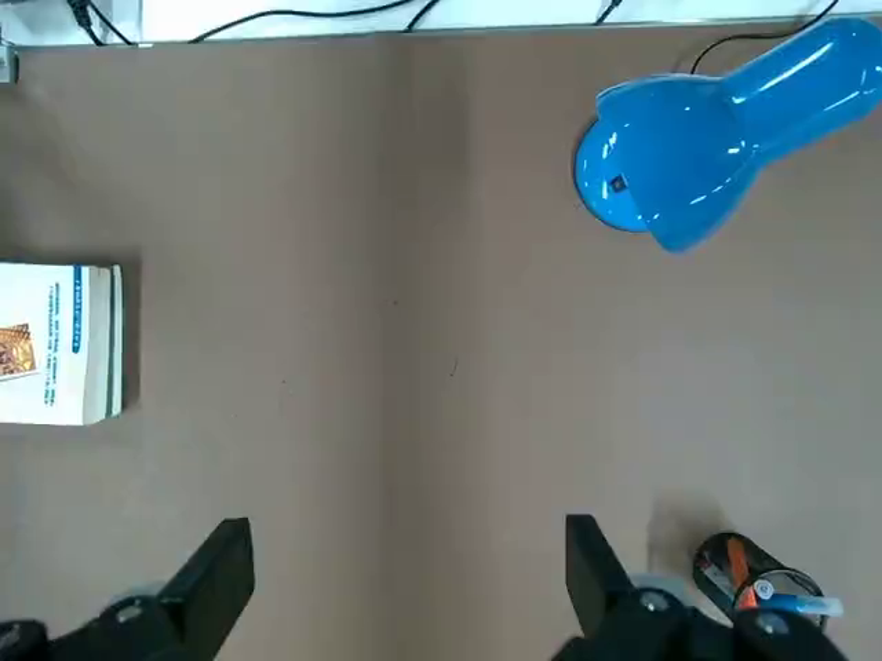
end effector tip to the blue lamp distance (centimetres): 23.8
